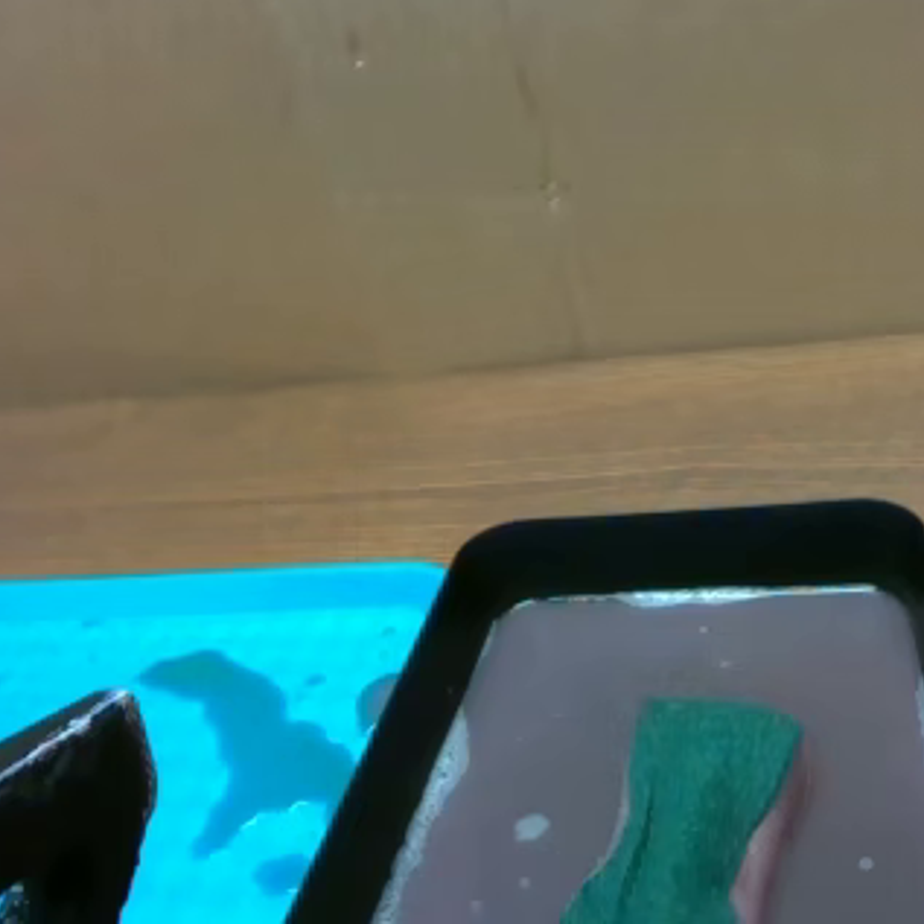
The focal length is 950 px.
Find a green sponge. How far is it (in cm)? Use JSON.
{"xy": [712, 747], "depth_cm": 29.1}
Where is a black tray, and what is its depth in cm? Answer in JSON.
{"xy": [835, 543], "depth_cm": 38.0}
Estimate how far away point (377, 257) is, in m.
0.655
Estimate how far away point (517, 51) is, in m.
0.565
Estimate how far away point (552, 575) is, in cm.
40.6
